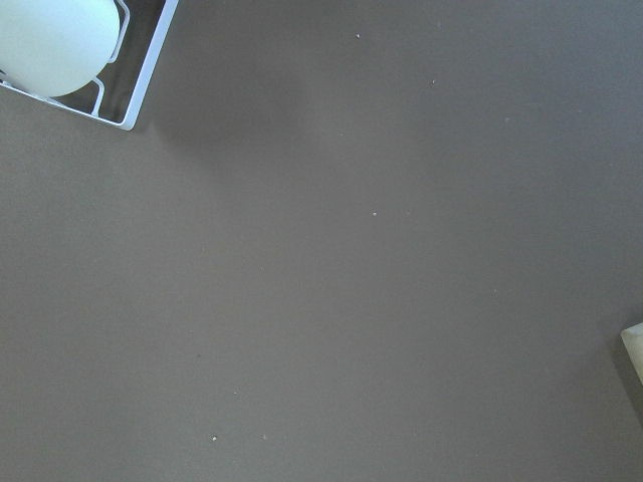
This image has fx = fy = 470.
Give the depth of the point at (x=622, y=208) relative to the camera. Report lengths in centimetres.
It's about 32.7 cm away.
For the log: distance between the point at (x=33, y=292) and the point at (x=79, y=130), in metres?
~0.130 m
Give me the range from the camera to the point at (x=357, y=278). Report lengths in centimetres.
Somewhere near 33.9 cm.
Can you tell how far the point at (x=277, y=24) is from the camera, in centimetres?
About 35.0 cm.
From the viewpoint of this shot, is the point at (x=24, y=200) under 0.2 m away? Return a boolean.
false
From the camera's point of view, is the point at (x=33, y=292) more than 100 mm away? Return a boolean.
true
